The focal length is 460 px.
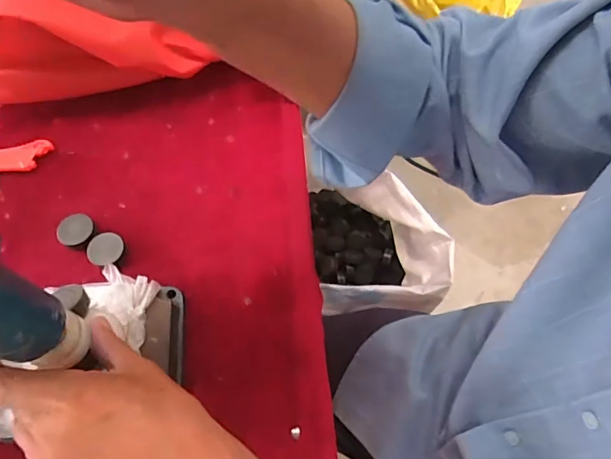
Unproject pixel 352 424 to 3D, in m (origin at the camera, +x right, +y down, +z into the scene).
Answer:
(0.056, 0.231, 0.542)

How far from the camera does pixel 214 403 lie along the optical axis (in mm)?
371

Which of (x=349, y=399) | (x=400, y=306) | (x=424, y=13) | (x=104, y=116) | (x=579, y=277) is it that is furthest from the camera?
(x=424, y=13)

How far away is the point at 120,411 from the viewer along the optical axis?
258 mm

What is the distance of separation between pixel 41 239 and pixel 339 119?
329 millimetres

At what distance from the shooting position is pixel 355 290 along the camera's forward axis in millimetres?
623

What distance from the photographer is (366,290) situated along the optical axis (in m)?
0.622

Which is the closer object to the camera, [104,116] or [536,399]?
[536,399]

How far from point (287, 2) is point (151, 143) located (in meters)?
0.318

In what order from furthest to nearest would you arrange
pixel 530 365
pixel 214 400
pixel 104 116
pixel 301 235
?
1. pixel 104 116
2. pixel 301 235
3. pixel 214 400
4. pixel 530 365

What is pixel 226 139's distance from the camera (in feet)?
1.592

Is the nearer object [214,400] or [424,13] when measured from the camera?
[214,400]

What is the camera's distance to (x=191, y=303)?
0.410 m

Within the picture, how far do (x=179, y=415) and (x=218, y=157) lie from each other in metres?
0.275

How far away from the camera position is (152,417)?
266mm

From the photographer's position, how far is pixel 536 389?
33.7cm

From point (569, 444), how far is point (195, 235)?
13.49 inches

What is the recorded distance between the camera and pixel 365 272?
72.9 cm

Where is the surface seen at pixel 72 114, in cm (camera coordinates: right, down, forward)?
(-25.3, -12.5, 49.6)

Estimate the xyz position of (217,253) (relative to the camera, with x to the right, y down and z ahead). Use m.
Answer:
(-0.082, 0.022, 0.427)

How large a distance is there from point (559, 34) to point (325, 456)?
332 millimetres

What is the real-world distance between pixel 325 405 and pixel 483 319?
25.9 cm

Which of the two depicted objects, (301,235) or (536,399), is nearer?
(536,399)
